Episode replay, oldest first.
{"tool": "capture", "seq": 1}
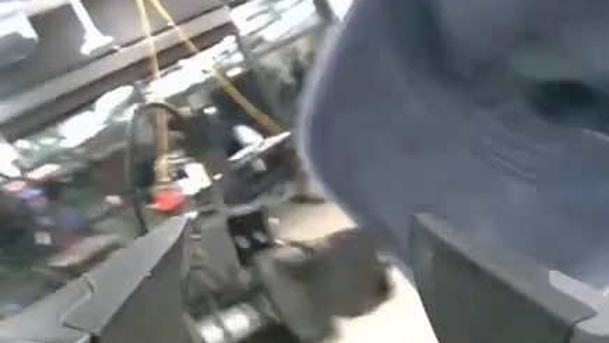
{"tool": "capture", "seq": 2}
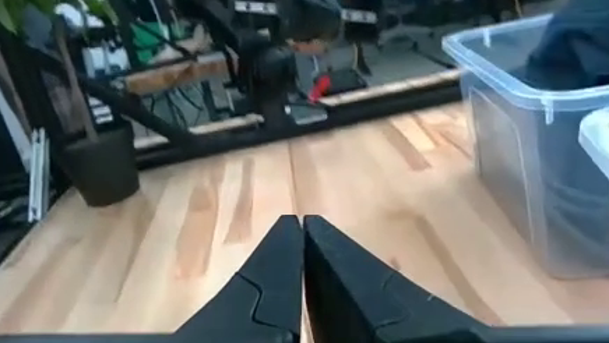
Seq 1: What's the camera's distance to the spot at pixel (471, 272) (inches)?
3.3 inches

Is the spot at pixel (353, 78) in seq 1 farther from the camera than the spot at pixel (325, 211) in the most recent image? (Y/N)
N

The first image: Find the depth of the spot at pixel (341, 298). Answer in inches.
10.3 inches

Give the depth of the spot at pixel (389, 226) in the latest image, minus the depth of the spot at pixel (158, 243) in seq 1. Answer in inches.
14.4 inches

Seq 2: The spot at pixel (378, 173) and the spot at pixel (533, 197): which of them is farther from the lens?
the spot at pixel (378, 173)

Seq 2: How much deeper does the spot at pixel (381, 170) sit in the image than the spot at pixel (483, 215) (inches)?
5.0 inches

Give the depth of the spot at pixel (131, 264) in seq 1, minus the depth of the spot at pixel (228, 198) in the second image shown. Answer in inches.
-19.6 inches

